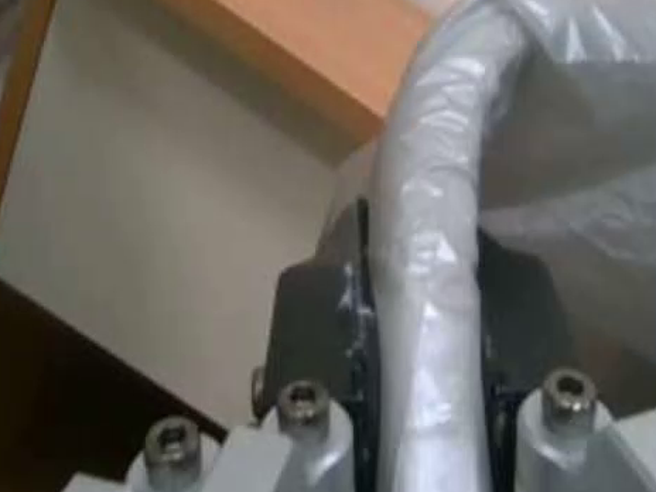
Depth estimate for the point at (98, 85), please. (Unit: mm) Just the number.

336

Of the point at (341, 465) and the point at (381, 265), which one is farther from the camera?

point at (381, 265)

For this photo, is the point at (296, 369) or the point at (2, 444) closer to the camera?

point at (296, 369)

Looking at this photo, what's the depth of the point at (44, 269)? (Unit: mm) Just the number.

371

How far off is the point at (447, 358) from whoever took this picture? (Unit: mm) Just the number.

112

